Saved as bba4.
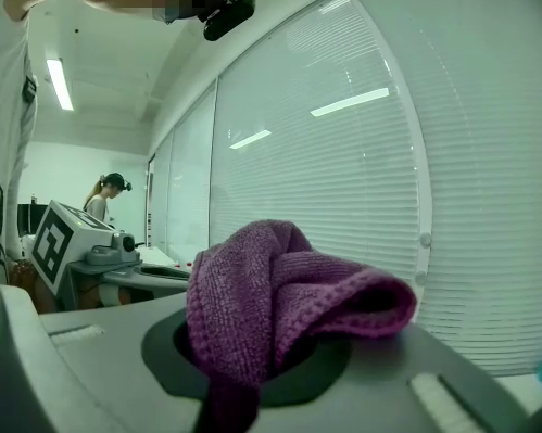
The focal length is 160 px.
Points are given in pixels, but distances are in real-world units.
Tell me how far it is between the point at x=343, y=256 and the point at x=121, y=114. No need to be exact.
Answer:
Just about 4.9 meters.
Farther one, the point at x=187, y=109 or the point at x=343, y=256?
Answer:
Farther: the point at x=187, y=109
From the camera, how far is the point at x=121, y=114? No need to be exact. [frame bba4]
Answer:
Roughly 2.5 meters.
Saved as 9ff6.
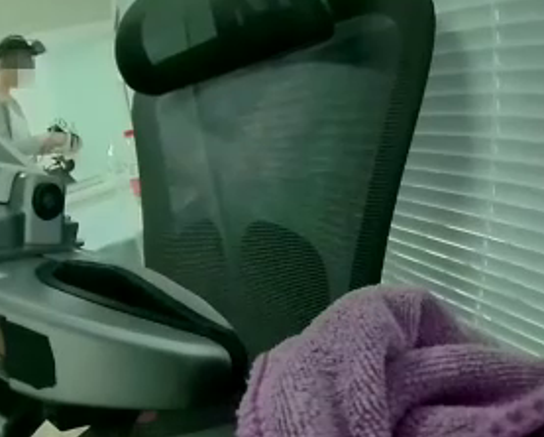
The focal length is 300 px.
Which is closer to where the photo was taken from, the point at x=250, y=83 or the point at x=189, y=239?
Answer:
The point at x=250, y=83 is closest.
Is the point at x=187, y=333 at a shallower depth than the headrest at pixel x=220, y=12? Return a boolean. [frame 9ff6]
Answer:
true
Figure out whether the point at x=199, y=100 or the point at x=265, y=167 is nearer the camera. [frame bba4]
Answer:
The point at x=265, y=167, it seems.
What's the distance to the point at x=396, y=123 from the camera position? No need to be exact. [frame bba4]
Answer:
Roughly 0.4 meters.
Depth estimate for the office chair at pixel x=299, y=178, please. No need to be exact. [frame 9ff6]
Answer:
I'd estimate 0.4 meters.
